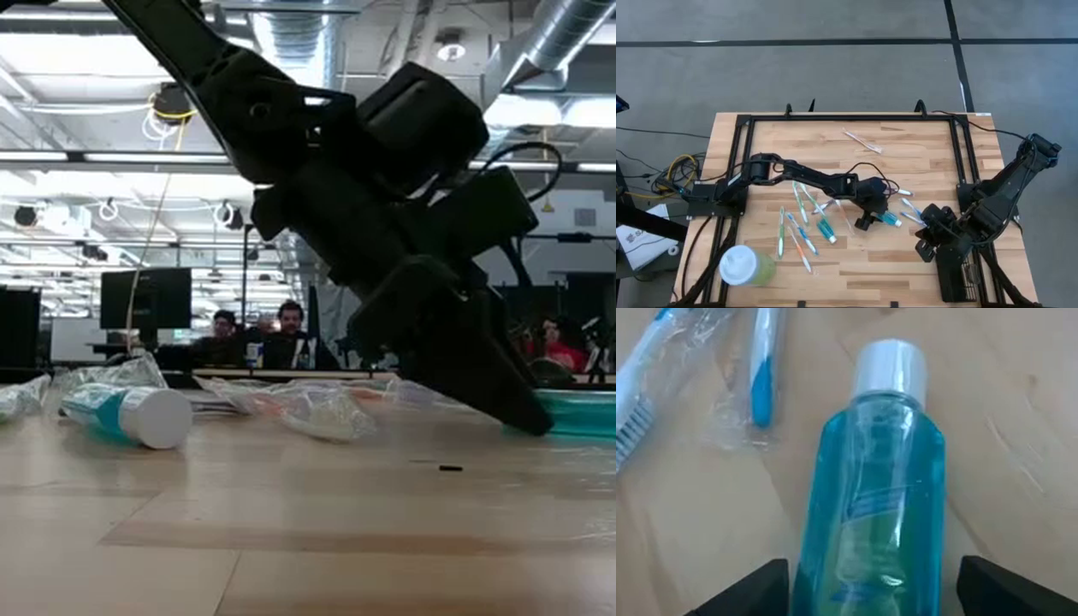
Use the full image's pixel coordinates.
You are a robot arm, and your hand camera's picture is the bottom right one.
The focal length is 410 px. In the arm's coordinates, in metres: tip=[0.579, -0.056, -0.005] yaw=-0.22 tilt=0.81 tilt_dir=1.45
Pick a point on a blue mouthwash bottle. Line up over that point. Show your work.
Blue mouthwash bottle: pixel (866, 543)
Spot straight below the gripper: (881, 572)
Offset right in the image ≈ -0.003 m
Offset up in the image ≈ 0.002 m
Image right, in the arm's axes = (cos(yaw), sin(yaw)) = (cos(-0.22), sin(-0.22)) = (0.976, -0.218)
Image up, in the arm's axes = (-sin(yaw), cos(yaw)) = (0.218, 0.976)
Move = offset right × image right + offset up × image up = -0.003 × (0.976, -0.218) + 0.002 × (0.218, 0.976) = (-0.002, 0.003) m
Target = tip + move = (0.579, -0.056) + (-0.002, 0.003) = (0.577, -0.053) m
Distance to move = √((-0.002)² + 0.003²) = 0.004 m
Lined up already (within 0.02 m)? 0.004 < 0.02, so yes
